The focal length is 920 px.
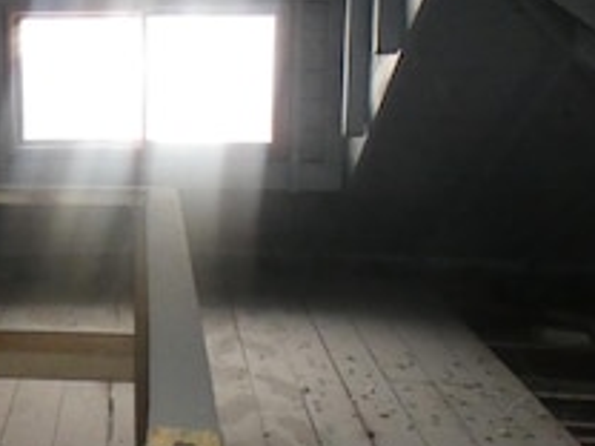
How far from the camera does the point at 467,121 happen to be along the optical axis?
5.00 m

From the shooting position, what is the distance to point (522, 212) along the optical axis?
579 cm

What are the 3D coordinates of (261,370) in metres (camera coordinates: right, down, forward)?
(-0.18, 0.64, 4.21)

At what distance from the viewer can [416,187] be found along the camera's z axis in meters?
5.49

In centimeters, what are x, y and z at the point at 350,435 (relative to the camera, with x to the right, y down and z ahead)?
(16, 78, 369)

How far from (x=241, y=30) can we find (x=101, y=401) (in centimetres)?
233

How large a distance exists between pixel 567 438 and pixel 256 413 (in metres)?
1.12

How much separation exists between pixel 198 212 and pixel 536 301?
193 cm

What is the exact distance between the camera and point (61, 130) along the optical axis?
17.0ft

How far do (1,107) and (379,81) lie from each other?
2.05 meters

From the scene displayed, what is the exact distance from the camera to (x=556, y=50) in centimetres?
449

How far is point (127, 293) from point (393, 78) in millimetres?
1771

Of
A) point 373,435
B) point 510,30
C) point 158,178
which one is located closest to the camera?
point 373,435

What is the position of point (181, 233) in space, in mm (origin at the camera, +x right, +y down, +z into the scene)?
(-232, 20, 1848)

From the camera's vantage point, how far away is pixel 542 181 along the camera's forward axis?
5.54 metres

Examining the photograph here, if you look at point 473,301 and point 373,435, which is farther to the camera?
point 473,301

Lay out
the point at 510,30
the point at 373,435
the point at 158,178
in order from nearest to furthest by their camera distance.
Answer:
the point at 373,435
the point at 510,30
the point at 158,178

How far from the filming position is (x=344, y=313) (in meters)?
5.05

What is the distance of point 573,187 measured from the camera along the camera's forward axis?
18.4 feet

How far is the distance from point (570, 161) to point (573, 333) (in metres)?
0.89

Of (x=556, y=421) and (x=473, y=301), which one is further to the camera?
(x=473, y=301)

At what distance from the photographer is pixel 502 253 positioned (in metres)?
6.07
